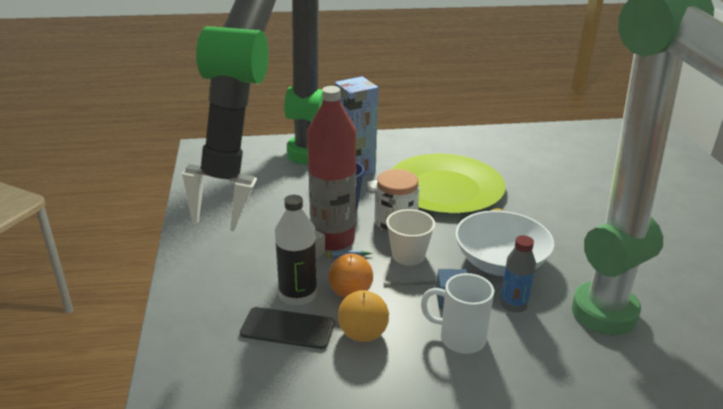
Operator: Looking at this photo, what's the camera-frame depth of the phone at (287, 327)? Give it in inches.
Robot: The phone at (287, 327) sits about 42.5 inches away.
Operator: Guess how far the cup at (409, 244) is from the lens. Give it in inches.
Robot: Looks like 47.4 inches.
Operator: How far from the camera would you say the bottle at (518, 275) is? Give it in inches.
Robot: Depth: 42.9 inches.
